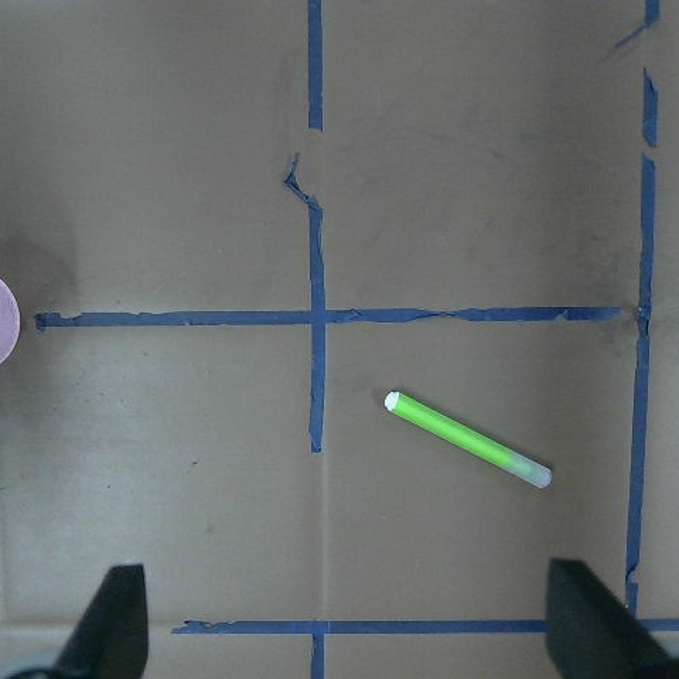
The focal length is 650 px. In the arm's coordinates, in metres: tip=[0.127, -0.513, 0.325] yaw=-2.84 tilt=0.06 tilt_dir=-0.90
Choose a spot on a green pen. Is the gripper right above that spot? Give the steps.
Green pen: pixel (399, 403)
Where the gripper would land: (322, 402)
Error right in the image ~ 0.056 m
Error up in the image ~ 0.000 m
Image right, in the arm's axes = (cos(yaw), sin(yaw)) = (cos(-2.84), sin(-2.84)) = (-0.955, -0.297)
Image up, in the arm's axes = (-sin(yaw), cos(yaw)) = (0.297, -0.955)
Move = error right * image right + error up * image up = 0.056 * (-0.955, -0.297) + 0.000 * (0.297, -0.955) = (-0.053, -0.017) m
Goal = tip + move = (0.127, -0.513) + (-0.053, -0.017) = (0.074, -0.530) m
Length of the move = sqrt((-0.053)**2 + (-0.017)**2) = 0.056 m
Lined up (within 0.02 m)? 0.056 >= 0.02, so no
